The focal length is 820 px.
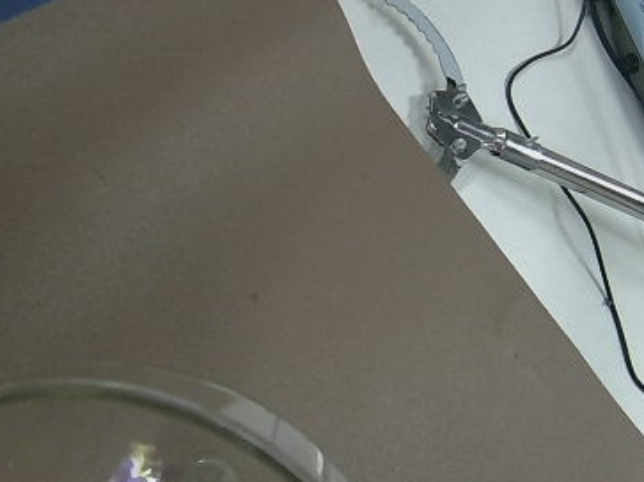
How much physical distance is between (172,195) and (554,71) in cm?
44.8

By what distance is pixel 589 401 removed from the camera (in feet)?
1.142

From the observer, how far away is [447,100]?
516mm

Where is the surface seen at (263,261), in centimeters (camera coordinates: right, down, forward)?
(-2.0, 0.7, 27.7)

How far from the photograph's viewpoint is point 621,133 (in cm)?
66.0

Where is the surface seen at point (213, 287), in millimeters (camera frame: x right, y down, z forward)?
(-34, 15, 262)

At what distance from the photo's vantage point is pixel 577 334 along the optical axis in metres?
0.535

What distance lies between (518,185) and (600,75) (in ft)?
0.614

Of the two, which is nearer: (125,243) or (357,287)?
(125,243)

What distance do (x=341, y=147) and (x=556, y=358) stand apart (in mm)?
129

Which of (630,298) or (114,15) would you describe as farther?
(630,298)

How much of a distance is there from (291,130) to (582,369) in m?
0.164

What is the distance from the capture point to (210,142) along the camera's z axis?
11.06 inches

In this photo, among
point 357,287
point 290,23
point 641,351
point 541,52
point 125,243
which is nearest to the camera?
point 125,243

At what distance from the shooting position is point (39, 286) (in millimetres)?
230

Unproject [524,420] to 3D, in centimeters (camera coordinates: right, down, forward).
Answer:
(7.9, 7.1, 32.3)

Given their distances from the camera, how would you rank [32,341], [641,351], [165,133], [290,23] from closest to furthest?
[32,341] < [165,133] < [290,23] < [641,351]

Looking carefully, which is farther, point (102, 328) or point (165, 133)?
point (165, 133)

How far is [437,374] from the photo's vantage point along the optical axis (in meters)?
0.304

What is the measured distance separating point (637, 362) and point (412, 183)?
1.023ft

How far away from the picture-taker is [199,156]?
276 mm

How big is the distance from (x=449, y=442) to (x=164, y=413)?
0.114 meters

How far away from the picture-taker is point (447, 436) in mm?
298
